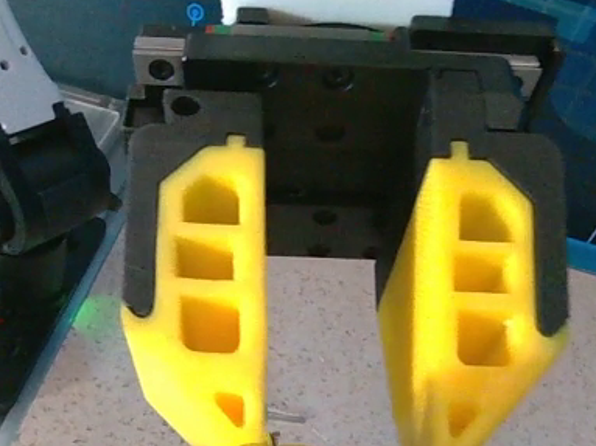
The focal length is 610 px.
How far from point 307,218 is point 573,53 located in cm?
57.3

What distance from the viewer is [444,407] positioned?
10.5cm

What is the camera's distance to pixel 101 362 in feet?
1.391

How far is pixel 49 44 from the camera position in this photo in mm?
666

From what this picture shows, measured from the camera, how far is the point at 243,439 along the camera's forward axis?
102mm

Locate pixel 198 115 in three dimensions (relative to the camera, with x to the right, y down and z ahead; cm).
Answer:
(-2.0, -2.1, 12.3)

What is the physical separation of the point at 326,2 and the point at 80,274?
0.383m

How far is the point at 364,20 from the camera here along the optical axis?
15.3 centimetres

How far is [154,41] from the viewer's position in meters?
0.137

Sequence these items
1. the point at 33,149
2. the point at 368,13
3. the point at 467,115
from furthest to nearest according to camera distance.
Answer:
1. the point at 33,149
2. the point at 368,13
3. the point at 467,115

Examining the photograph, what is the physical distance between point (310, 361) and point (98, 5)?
43.1 cm

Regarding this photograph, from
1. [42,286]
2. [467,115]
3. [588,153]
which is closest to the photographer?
[467,115]

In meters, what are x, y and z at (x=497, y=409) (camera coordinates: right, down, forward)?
(0.035, 0.033, 0.107)

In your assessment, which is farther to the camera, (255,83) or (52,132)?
(52,132)

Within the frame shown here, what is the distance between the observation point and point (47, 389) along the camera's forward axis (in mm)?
396

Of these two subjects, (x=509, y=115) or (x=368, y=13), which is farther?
(x=368, y=13)

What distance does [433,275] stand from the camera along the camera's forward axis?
0.370ft

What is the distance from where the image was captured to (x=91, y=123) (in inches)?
25.66

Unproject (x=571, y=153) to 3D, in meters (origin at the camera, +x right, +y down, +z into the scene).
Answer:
(0.307, -0.078, 0.699)

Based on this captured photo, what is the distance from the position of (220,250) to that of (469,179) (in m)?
0.049

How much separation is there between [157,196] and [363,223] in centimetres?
6.5
